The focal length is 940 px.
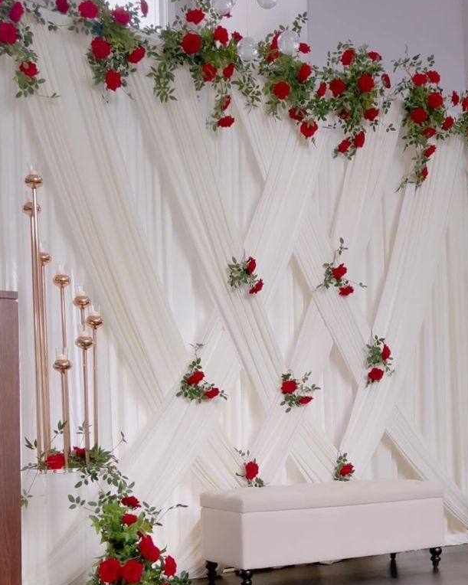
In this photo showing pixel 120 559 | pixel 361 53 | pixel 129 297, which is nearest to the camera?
pixel 120 559

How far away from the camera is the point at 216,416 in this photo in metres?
4.78

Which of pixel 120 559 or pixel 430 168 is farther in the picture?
pixel 430 168

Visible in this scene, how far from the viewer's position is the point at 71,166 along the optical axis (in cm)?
452

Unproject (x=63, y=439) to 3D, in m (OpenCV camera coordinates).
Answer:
(-0.79, 0.68, 4.36)

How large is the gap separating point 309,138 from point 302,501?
207cm

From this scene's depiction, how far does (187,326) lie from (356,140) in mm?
1524

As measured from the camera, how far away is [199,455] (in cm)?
474

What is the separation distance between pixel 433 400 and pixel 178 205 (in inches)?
81.9

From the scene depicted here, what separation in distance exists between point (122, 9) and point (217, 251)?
130cm

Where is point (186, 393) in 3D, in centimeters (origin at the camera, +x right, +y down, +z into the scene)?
(-24, 51, 469)

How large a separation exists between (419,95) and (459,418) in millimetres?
1998

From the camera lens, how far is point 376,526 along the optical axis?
4.62m

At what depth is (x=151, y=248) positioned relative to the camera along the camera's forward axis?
189 inches

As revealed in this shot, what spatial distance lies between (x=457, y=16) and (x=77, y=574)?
4.64 metres

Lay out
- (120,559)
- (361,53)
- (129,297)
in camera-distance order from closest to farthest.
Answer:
1. (120,559)
2. (129,297)
3. (361,53)

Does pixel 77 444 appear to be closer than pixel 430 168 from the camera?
Yes

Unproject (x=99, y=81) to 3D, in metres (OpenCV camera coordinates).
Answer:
(-0.66, -1.04, 4.62)

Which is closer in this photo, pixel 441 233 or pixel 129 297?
pixel 129 297

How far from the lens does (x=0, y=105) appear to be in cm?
439

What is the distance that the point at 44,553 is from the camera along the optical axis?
13.1 ft

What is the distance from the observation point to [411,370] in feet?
18.5

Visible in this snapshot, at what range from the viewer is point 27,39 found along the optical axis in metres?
4.37
